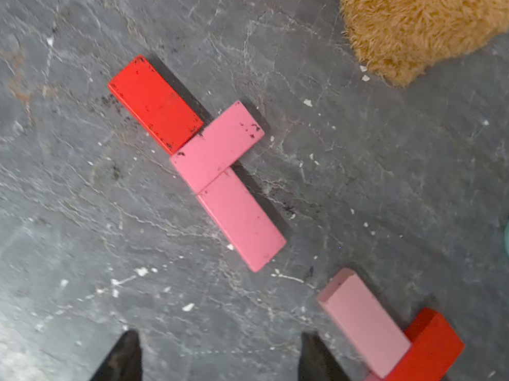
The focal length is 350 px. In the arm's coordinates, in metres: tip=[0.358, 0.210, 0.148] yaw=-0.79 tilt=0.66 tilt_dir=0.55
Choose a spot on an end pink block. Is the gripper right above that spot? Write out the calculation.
End pink block: pixel (243, 221)
Spot straight below the gripper: (190, 272)
Offset right in the image ≈ 0.032 m
Offset up in the image ≈ 0.031 m
Image right, in the arm's axes = (cos(yaw), sin(yaw)) = (cos(-0.79), sin(-0.79)) = (0.704, -0.710)
Image up, in the arm's axes = (-sin(yaw), cos(yaw)) = (0.710, 0.704)
Move = offset right × image right + offset up × image up = 0.032 × (0.704, -0.710) + 0.031 × (0.710, 0.704) = (0.045, -0.001) m
Goal = tip + move = (0.358, 0.210) + (0.045, -0.001) = (0.403, 0.209) m
Distance to move = √(0.045² + (-0.001)²) = 0.045 m
Lined up (within 0.02 m)? 0.045 ≥ 0.02, so no
